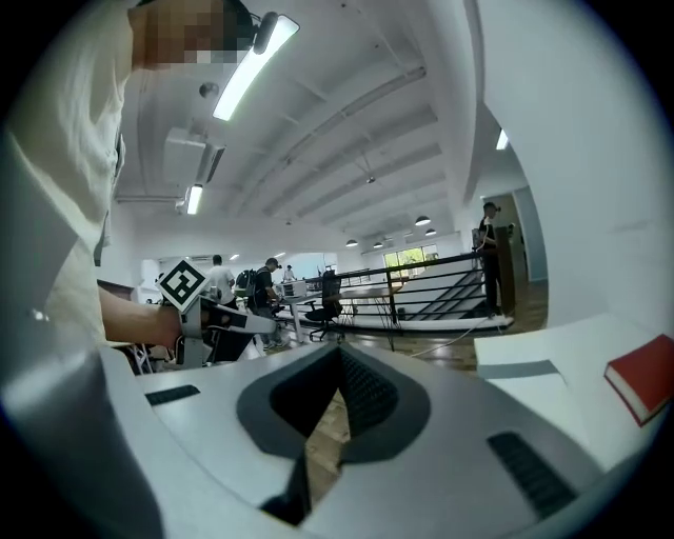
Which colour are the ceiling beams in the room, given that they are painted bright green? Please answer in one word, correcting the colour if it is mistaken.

White

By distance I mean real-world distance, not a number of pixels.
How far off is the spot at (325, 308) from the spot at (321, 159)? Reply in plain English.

approx 2.94 metres

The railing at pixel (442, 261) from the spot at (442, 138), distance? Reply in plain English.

2.50 metres or so.

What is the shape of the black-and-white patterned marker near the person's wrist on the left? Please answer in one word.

Square

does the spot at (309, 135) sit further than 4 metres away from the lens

No.

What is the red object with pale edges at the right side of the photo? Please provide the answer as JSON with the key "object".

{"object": "book"}

